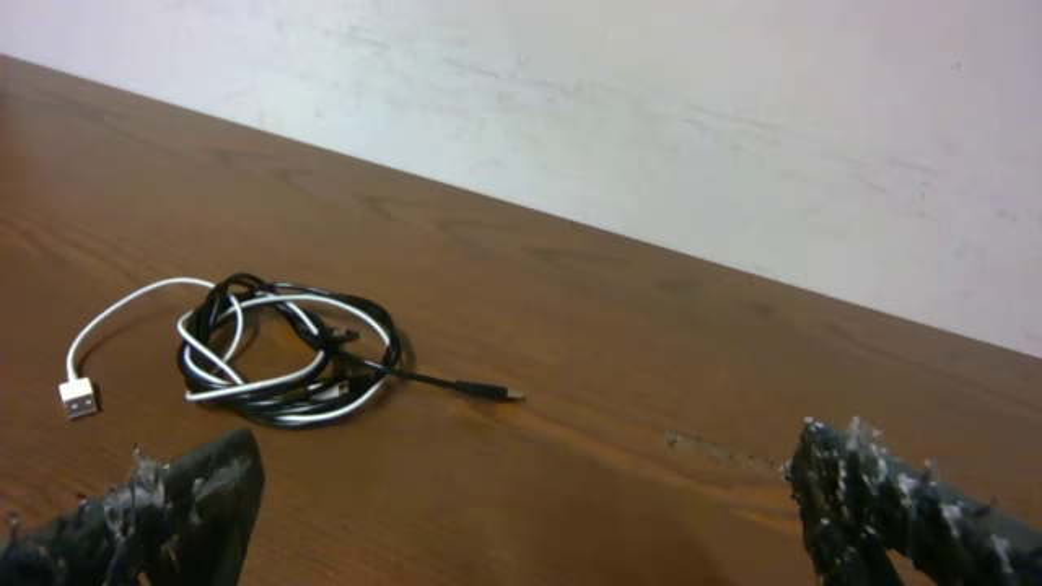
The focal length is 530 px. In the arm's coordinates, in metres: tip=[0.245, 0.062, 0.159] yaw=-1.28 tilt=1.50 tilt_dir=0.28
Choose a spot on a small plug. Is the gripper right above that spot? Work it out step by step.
Small plug: pixel (77, 389)
Going straight down, the gripper lands: below the image
Error right in the image ≈ -0.224 m
Error up in the image ≈ 0.158 m
Image right, in the arm's axes = (cos(yaw), sin(yaw)) = (cos(-1.28), sin(-1.28)) = (0.287, -0.958)
Image up, in the arm's axes = (-sin(yaw), cos(yaw)) = (0.958, 0.287)
Move = error right × image right + error up × image up = -0.224 × (0.287, -0.958) + 0.158 × (0.958, 0.287) = (0.087, 0.260) m
Goal = tip + move = (0.245, 0.062) + (0.087, 0.260) = (0.332, 0.322) m
Distance to move = √(0.087² + 0.260²) = 0.274 m
Lined up (within 0.02 m)? 0.274 ≥ 0.02, so no
